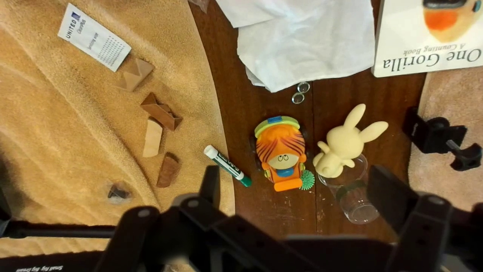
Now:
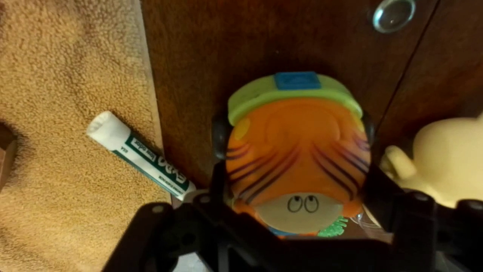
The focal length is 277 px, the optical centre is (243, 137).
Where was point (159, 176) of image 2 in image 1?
[229, 168]
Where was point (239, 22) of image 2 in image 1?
[250, 109]
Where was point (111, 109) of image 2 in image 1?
[211, 144]
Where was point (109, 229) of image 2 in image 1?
hidden
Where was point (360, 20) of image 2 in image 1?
[289, 101]
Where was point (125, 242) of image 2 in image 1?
on the gripper
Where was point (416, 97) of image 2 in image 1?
[322, 120]
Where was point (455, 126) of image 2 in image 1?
[338, 129]
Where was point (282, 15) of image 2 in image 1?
[263, 105]
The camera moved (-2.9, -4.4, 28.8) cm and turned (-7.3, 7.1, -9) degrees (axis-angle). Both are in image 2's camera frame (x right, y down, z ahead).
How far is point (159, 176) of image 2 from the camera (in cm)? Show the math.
Match in image 1: (229, 168)
Lens distortion: small
Without the rotation = (229, 168) rotated by (7.3, -7.1, 9) degrees = (192, 128)
Shift in y = 128 - 176 = -48 px
Pixels from centre = 128 - 137 = -9 px
Depth = (focal length × move down - pixels from centre × move ahead) / shift = (277 × (-4.4) - (-9) × 28.8) / (-48) = (-1218.8 - (-259.2)) / (-48) = -959.6 / (-48) = 20.0 cm
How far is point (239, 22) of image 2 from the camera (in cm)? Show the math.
Match in image 1: (250, 109)
Lens distortion: small
Without the rotation = (250, 109) rotated by (7.3, -7.1, 9) degrees = (223, 71)
Shift in y = 71 - 22 = 49 px
Pixels from centre = 71 - 137 = -66 px
Depth = (focal length × move down - pixels from centre × move ahead) / shift = (277 × (-4.4) - (-66) × 28.8) / 49 = (-1218.8 - (-1900.8)) / 49 = 682 / 49 = 13.9 cm
